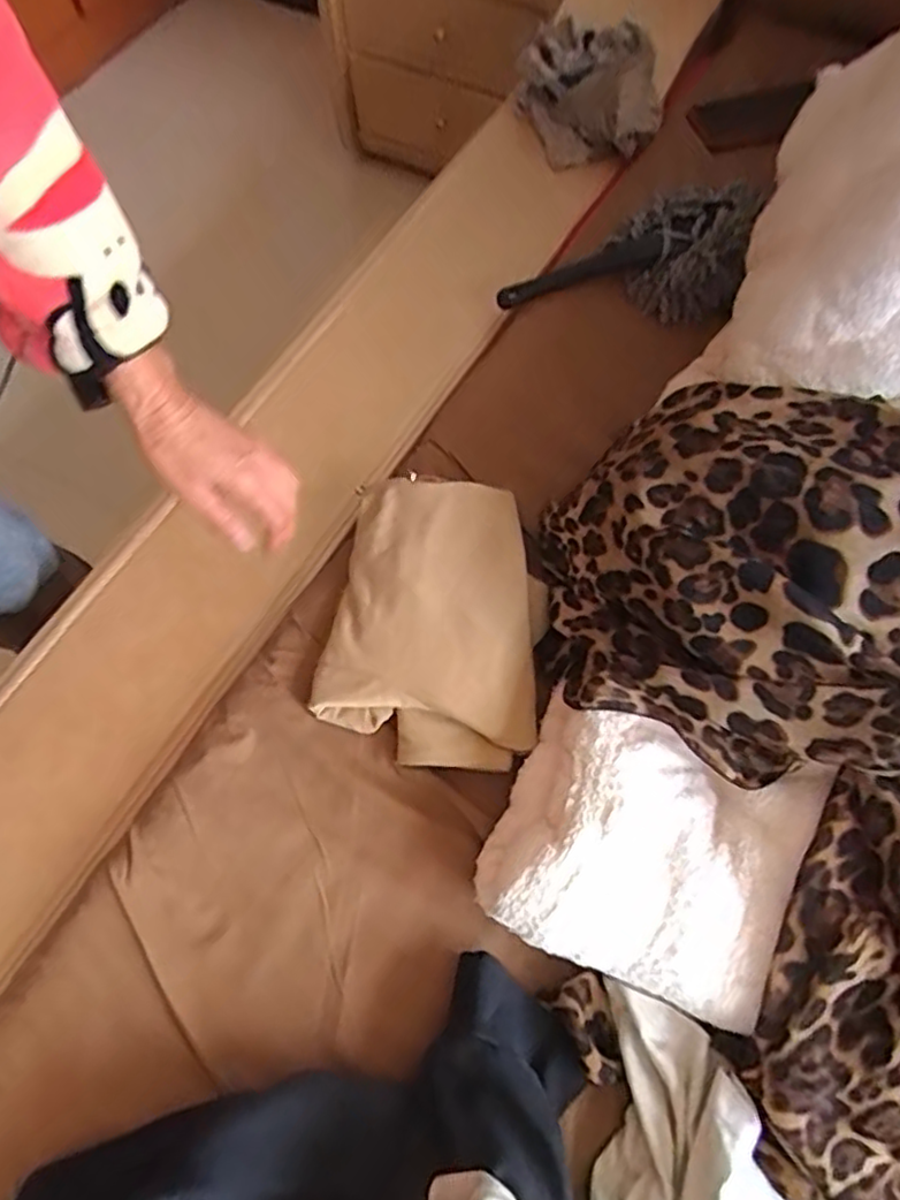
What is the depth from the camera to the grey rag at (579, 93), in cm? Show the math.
Edges: (570, 16), (570, 168)
Physical size parallel to the image plane ~ 18.9 cm
Size in pixels = 168 - 16 = 152 px
Focal length ~ 750 px
Distance = focal length * physical size / size in pixels = 750 * 18.9 / 152 = 93.3 cm
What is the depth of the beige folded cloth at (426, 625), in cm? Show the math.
Edges: (426, 480), (426, 768)
Physical size parallel to the image plane ~ 24.6 cm
Size in pixels = 768 - 480 = 288 px
Distance = focal length * physical size / size in pixels = 750 * 24.6 / 288 = 64.1 cm
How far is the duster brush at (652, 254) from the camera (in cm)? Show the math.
Edges: (498, 293), (745, 267)
Physical size parallel to the image plane ~ 28.2 cm
Size in pixels = sqrt((745 - 498)**2 + (293 - 267)**2) = 248 px
Distance = focal length * physical size / size in pixels = 750 * 28.2 / 248 = 85.3 cm
